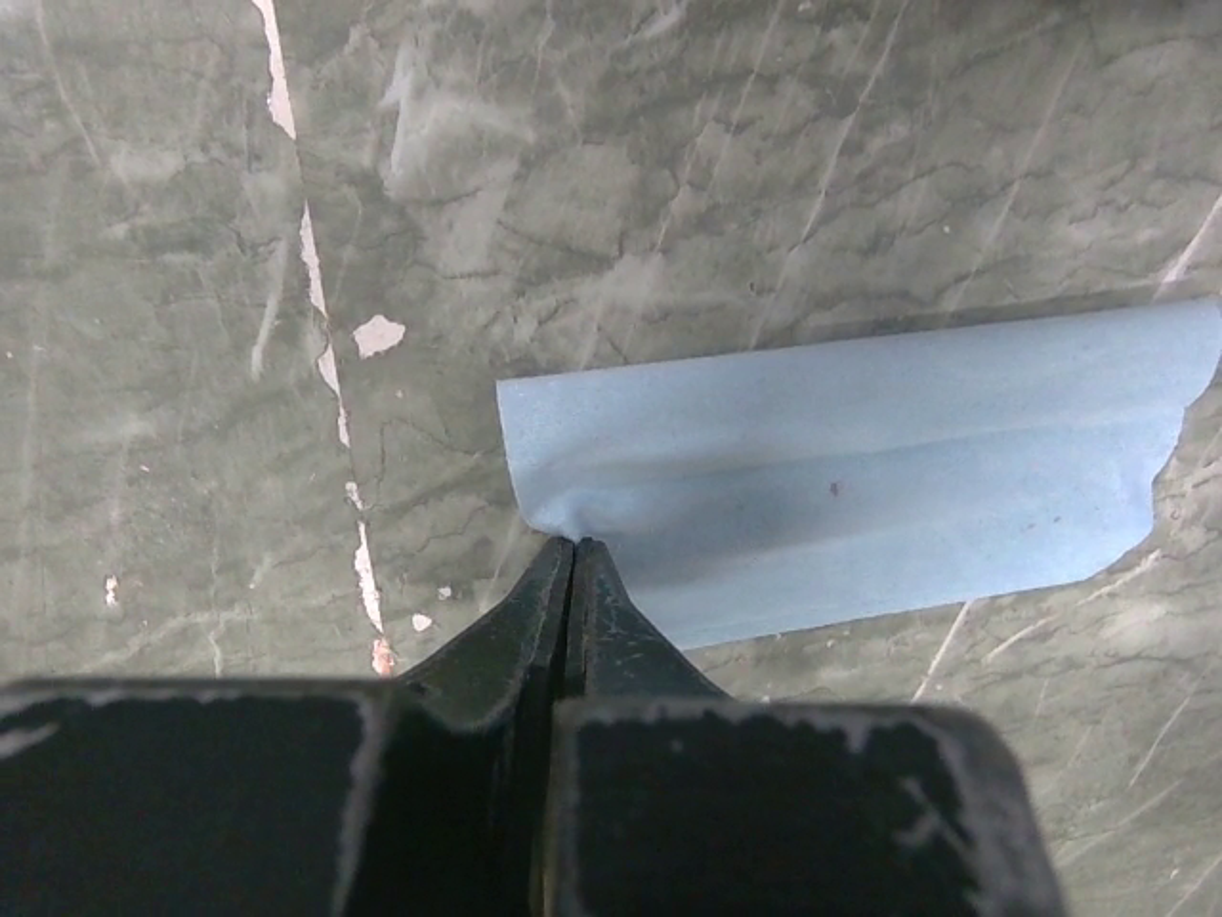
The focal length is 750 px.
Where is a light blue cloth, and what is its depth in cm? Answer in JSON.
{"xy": [770, 491], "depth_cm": 14.9}
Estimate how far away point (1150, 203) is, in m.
0.139
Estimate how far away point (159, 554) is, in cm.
14.2
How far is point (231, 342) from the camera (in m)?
0.128
